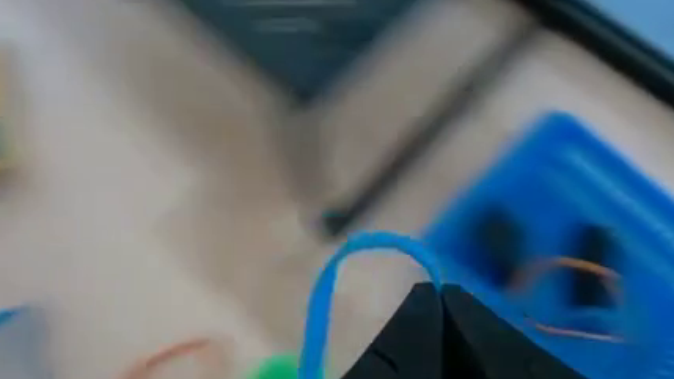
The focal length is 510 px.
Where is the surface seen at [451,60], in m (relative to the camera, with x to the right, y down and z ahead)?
(0.080, -0.089, 0.351)

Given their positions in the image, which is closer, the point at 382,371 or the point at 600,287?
the point at 382,371

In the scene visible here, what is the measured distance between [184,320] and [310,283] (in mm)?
71

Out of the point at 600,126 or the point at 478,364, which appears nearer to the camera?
the point at 478,364

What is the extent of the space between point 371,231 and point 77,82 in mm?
215

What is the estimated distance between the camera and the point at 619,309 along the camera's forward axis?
0.892ft

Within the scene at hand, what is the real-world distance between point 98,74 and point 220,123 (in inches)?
3.50

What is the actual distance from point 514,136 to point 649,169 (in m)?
0.092

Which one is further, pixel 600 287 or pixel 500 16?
pixel 500 16

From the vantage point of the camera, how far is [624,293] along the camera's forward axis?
0.276 metres

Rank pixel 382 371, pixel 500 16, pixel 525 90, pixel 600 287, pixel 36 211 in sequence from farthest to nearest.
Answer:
pixel 500 16 > pixel 525 90 > pixel 36 211 > pixel 600 287 > pixel 382 371

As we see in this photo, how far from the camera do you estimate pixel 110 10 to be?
0.376m

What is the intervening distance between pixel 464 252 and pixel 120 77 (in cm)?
24.8

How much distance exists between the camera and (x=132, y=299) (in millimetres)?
293

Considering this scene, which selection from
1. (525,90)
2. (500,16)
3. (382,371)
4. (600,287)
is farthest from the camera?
(500,16)

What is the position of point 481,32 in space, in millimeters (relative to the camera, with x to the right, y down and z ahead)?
(103, -112, 361)

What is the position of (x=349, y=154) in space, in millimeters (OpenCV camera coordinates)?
(9, -21, 325)

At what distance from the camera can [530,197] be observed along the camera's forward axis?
303 millimetres

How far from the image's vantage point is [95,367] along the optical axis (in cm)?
27.9

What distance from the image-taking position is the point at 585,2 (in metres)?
0.348

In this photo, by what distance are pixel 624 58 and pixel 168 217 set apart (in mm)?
313

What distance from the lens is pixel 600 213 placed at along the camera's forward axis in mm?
280

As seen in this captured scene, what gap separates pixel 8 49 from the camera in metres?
0.365
